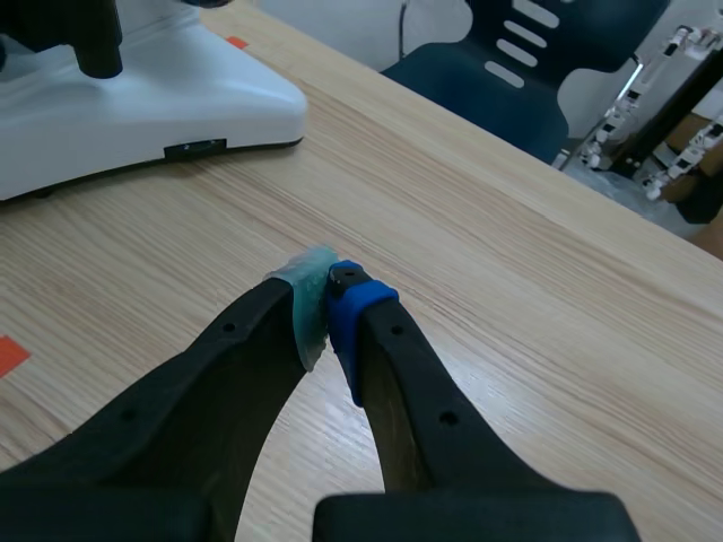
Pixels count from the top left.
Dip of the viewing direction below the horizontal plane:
53 degrees
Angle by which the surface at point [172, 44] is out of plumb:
67 degrees
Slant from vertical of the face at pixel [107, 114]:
39 degrees
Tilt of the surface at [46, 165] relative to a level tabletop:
90 degrees
